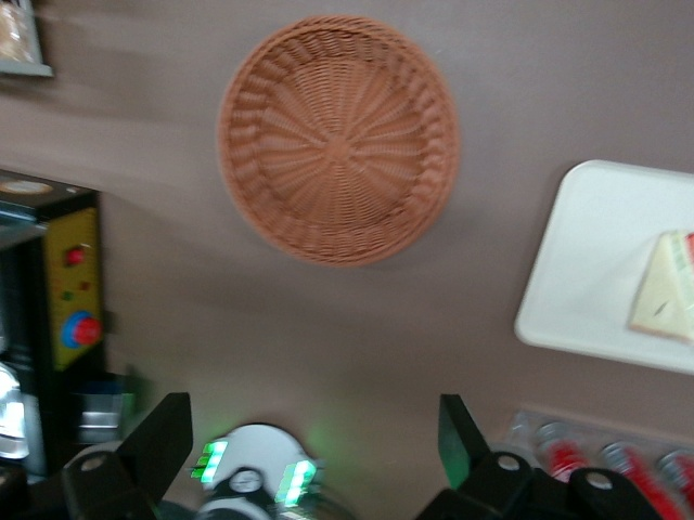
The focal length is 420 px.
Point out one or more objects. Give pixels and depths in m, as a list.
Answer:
- basket (337, 138): 0.539 m
- tray (590, 270): 0.573 m
- sandwich (665, 300): 0.575 m

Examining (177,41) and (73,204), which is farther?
(73,204)

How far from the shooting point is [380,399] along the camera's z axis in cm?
69.3

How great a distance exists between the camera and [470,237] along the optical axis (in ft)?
1.895

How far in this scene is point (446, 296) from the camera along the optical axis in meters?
0.614

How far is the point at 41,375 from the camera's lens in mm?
603

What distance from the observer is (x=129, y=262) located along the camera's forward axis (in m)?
0.659

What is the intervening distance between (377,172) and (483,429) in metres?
0.455

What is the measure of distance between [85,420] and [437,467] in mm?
598

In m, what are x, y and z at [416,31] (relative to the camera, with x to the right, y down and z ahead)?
(0.079, -0.278, 0.496)

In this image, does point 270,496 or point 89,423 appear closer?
point 270,496

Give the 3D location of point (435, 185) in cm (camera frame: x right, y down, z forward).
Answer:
(10.4, -9.8, 51.3)

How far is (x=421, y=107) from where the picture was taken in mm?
503

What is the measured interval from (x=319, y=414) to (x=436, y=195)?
0.429 m

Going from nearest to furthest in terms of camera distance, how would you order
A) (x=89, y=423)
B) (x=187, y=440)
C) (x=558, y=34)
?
(x=187, y=440) < (x=558, y=34) < (x=89, y=423)

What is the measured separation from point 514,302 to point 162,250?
0.533 m

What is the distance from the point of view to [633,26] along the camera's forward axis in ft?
1.541

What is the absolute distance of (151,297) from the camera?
677 millimetres
